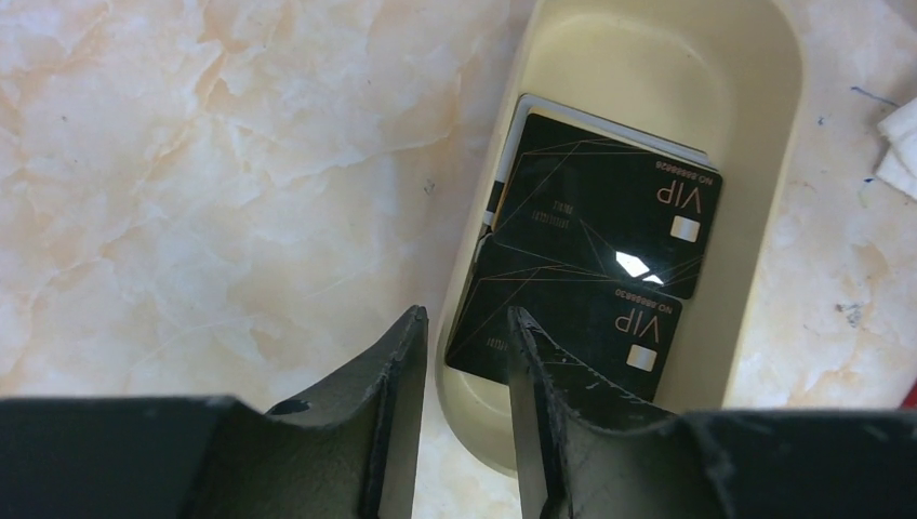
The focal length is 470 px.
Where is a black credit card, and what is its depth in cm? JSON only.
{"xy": [609, 205], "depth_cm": 18.6}
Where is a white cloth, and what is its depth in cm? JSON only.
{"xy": [895, 172], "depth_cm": 21.0}
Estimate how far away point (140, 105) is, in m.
0.19
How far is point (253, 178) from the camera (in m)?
0.19
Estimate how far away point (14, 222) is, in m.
0.18
